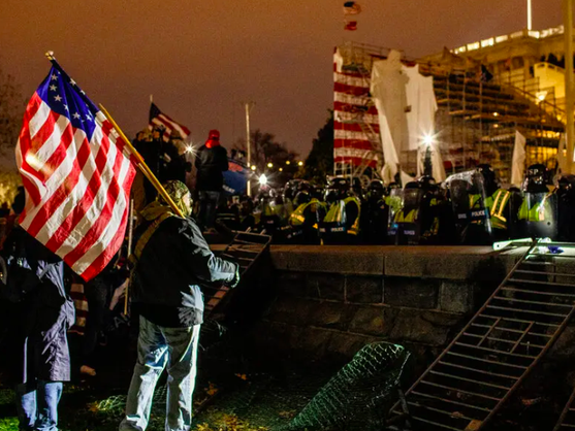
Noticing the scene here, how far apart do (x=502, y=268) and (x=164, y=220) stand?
11.7 feet

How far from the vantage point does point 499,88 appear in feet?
123

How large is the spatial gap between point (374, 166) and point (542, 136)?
10102mm

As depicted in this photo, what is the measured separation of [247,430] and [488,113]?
31.1 m

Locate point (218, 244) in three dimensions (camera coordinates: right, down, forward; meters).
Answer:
(-1.28, 0.54, 11.89)

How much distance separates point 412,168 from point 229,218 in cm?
1714

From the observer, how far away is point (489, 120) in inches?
1339

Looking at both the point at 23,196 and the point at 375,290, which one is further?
the point at 23,196

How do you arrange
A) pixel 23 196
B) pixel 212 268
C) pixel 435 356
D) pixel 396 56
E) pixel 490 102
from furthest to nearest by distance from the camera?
pixel 490 102
pixel 396 56
pixel 23 196
pixel 435 356
pixel 212 268

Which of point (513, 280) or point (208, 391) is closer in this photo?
point (513, 280)

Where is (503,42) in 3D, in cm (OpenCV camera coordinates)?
(1581, -1267, 4682)

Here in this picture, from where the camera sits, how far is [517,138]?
22.5 meters

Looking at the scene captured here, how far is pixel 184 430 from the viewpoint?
5566 millimetres

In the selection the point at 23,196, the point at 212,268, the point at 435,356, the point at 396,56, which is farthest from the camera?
the point at 396,56

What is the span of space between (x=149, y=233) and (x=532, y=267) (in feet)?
12.5

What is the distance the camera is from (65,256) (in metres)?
5.73

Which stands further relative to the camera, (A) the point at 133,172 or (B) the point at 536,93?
(B) the point at 536,93

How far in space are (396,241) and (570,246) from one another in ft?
16.5

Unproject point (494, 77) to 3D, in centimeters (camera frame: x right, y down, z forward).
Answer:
(1395, -927, 4296)

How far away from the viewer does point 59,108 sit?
231 inches

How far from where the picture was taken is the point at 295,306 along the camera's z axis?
29.5ft

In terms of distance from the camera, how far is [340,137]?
31.5 metres

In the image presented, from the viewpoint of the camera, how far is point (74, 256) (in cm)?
577
